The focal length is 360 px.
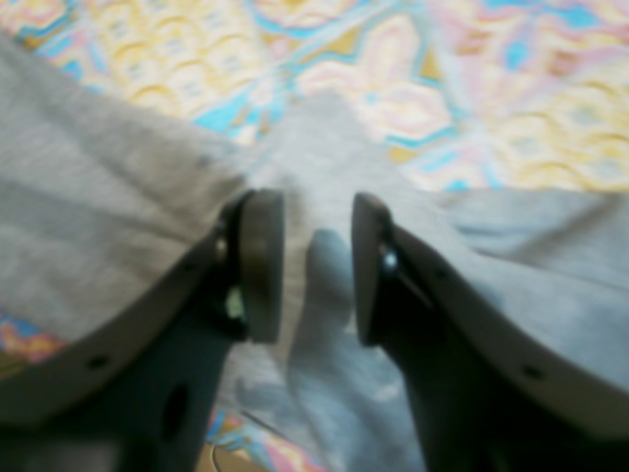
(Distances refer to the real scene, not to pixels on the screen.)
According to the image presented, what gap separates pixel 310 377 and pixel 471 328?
0.425ft

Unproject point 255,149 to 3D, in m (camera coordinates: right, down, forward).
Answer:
(-0.030, -0.043, 0.180)

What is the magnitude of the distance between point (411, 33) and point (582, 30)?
0.08m

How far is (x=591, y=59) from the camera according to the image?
176 millimetres

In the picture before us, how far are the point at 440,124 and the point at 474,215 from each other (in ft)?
0.17

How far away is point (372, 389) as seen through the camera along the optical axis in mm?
173

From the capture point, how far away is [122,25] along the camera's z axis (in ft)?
0.69

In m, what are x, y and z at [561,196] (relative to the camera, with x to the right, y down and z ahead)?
(0.118, -0.019, 0.173)

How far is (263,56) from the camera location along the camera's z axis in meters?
0.20

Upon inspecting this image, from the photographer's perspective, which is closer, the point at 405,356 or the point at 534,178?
the point at 405,356

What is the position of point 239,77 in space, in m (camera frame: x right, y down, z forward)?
(-0.042, -0.089, 0.201)

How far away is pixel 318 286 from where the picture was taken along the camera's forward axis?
179 mm

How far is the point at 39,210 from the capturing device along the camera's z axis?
0.694 feet

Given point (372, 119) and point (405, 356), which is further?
point (372, 119)

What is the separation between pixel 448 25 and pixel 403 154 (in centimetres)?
6.9

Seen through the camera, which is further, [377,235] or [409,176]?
[409,176]

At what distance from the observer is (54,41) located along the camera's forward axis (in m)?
0.22

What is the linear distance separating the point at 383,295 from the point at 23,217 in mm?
234

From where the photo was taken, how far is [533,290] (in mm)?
155

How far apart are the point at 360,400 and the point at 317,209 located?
95 millimetres

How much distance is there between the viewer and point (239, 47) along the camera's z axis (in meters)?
0.20
